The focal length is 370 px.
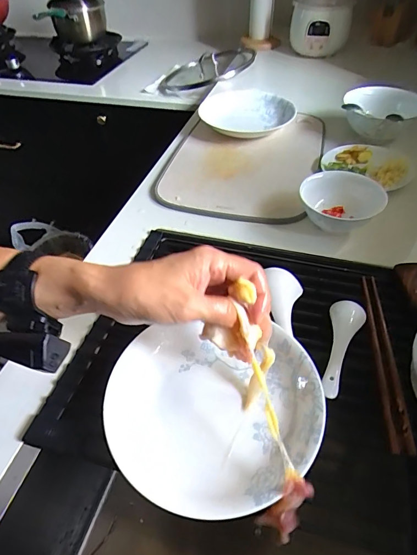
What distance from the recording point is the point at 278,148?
0.75m

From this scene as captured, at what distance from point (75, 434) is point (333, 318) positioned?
0.31m

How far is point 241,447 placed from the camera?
13.15 inches

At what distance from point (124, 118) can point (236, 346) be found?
45.38 inches

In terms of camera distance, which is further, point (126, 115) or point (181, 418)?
point (126, 115)

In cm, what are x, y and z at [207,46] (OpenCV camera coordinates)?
(-0.3, -85.3, 135.5)

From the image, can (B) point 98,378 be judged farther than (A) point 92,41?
No

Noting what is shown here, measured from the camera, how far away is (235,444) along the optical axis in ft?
1.10

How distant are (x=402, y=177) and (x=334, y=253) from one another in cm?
22.0

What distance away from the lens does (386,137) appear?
74.2 centimetres

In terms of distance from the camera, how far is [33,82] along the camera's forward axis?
1.35 metres

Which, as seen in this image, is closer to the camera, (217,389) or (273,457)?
(273,457)

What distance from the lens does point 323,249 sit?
0.54 meters

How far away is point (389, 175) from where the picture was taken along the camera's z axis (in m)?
0.63

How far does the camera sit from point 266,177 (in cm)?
64.1

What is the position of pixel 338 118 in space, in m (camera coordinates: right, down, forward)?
(0.274, -0.336, 0.778)

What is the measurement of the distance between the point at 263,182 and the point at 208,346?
340 mm

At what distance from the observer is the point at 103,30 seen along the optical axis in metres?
1.32

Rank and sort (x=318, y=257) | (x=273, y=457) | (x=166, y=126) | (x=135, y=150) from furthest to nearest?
(x=135, y=150) > (x=166, y=126) > (x=318, y=257) > (x=273, y=457)

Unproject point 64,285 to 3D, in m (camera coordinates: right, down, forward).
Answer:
(-0.115, 0.006, 0.292)

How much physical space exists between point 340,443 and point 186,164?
53.4cm

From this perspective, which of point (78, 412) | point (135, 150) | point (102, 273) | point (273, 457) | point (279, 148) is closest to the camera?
point (102, 273)

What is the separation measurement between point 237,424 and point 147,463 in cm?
9.0
